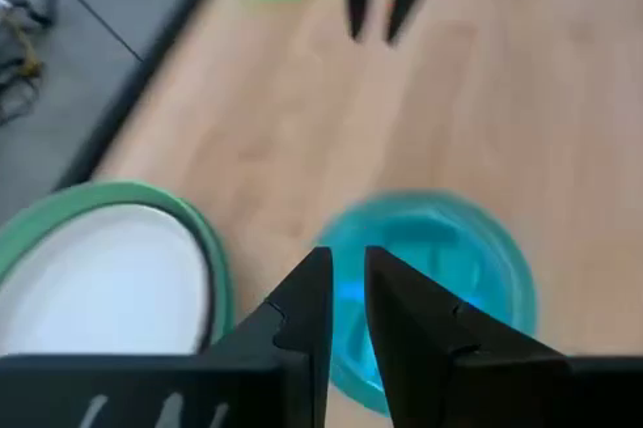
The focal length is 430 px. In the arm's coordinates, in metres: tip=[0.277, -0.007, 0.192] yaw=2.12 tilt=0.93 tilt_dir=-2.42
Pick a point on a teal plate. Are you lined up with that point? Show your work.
Teal plate: pixel (427, 225)
Spot straight below the gripper: (394, 389)
Gap right in the picture ≈ 0.040 m
Gap up in the picture ≈ 0.119 m
Picture right, in the arm's axes = (cos(yaw), sin(yaw)) = (cos(2.12), sin(2.12)) = (-0.522, 0.853)
Picture up, in the arm's axes = (-sin(yaw), cos(yaw)) = (-0.853, -0.522)
Move = gap right × picture right + gap up × picture up = 0.040 × (-0.522, 0.853) + 0.119 × (-0.853, -0.522) = (-0.122, -0.028) m
Target = tip + move = (0.277, -0.007) + (-0.122, -0.028) = (0.155, -0.035) m
Distance to move = √((-0.122)² + (-0.028)²) = 0.125 m
Lined up (within 0.02 m)? 0.125 ≥ 0.02, so no
